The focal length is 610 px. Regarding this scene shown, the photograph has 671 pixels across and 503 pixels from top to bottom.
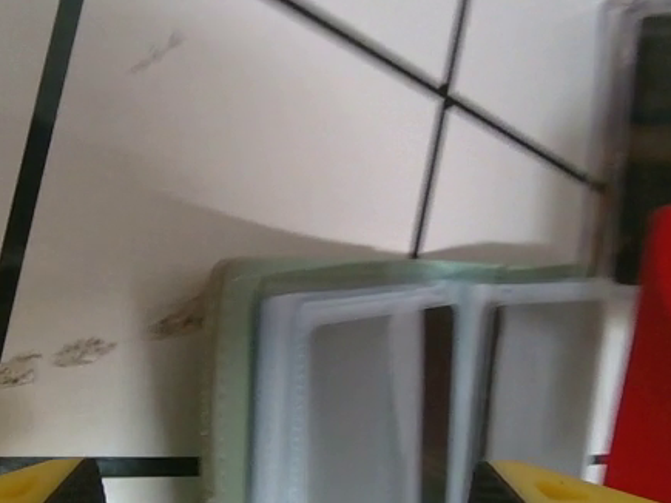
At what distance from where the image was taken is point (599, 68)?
226 mm

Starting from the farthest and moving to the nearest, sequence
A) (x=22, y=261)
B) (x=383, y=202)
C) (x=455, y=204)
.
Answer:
1. (x=455, y=204)
2. (x=383, y=202)
3. (x=22, y=261)

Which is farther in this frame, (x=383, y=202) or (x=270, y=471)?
(x=383, y=202)

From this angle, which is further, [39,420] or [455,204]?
[455,204]

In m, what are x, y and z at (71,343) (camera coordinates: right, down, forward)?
(-0.047, 0.016, 0.104)

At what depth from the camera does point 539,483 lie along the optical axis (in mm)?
82

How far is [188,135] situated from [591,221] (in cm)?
16.4

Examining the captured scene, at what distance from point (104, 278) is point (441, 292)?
0.083 meters

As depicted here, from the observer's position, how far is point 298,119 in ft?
0.444

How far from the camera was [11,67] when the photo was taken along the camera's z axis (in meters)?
0.094

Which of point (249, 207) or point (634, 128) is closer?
point (249, 207)

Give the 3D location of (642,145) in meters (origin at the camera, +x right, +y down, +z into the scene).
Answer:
(0.105, -0.036, 0.221)

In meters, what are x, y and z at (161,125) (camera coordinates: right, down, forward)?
(-0.033, -0.024, 0.113)

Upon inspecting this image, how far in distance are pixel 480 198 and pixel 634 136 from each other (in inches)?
3.01

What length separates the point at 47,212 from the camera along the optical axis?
0.099 metres

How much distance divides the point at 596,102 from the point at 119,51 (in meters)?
0.178

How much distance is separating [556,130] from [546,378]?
0.266ft

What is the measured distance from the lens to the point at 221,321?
122 mm

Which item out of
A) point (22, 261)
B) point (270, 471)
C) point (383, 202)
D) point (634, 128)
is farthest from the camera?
point (634, 128)

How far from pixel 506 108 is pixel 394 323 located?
84 mm

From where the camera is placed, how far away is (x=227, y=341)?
0.398ft

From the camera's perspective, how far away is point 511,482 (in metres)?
0.083

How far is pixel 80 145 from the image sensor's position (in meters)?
0.103
